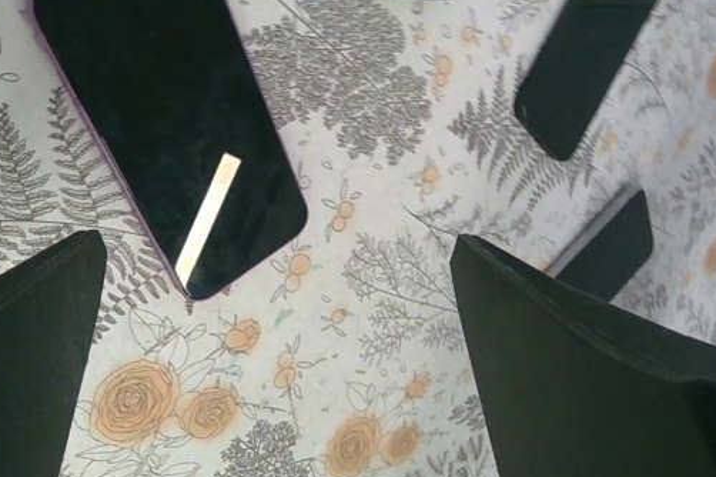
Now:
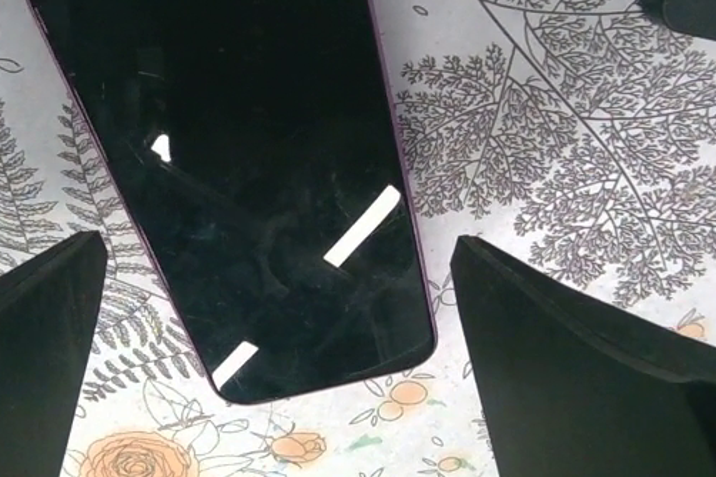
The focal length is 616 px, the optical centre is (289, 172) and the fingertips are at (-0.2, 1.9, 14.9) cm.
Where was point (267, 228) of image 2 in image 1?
[196, 150]
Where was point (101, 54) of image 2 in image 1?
[83, 50]
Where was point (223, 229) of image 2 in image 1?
[170, 157]
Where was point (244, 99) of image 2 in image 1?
[168, 63]
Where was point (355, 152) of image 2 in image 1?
[235, 86]
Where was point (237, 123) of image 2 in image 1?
[167, 80]
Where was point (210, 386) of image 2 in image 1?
[177, 293]
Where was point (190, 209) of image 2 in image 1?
[148, 146]
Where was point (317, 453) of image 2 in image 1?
[256, 337]
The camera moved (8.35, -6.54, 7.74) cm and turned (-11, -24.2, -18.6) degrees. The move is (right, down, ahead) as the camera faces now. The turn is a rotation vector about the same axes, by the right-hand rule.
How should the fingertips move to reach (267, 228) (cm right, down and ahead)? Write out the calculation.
Same point in image 1: (196, 150)
Lens distortion: small
Corrected for the turn = (196, 150) rotated by (11, 24.2, 18.6) degrees = (492, 41)
Disparity in x = 492 - 267 = 225 px
Pixels from centre = 492 - 289 = 203 px
Depth = (focal length × move right - pixels from centre × move ahead) / disparity = (616 × 8.35 - 203 × 7.74) / 225 = (5143.6 - 1571.22) / 225 = 3572.38 / 225 = 15.9 cm
Right of the camera = (x - centre x) × depth / focal length = (267 - 289) × 15.9 / 616 = -0.6 cm
Down from the camera = (y - centre y) × depth / focal length = (228 - 172) × 15.9 / 616 = 1.4 cm
From the fingertips = (right, down, depth) - fingertips = (-0.6, 1.4, 15.9) - (-0.2, 1.9, 14.9) = (-0.4, -0.5, 1.0) cm
Between the fingers? maybe
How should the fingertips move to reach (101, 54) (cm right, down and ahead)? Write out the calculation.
Same point in image 1: (83, 50)
Lens distortion: small
Corrected for the turn = (83, 50) rotated by (11, 24.2, 18.6) degrees = (413, -92)
Disparity in x = 413 - 101 = 312 px
Pixels from centre = 413 - 289 = 124 px
Depth = (focal length × move right - pixels from centre × move ahead) / disparity = (616 × 8.35 - 124 × 7.74) / 312 = (5143.6 - 959.76) / 312 = 4183.84 / 312 = 13.4 cm
Right of the camera = (x - centre x) × depth / focal length = (101 - 289) × 13.4 / 616 = -4.1 cm
Down from the camera = (y - centre y) × depth / focal length = (54 - 172) × 13.4 / 616 = -2.6 cm
From the fingertips = (right, down, depth) - fingertips = (-4.1, -2.6, 13.4) - (-0.2, 1.9, 14.9) = (-3.9, -4.5, -1.5) cm
Between the fingers? no
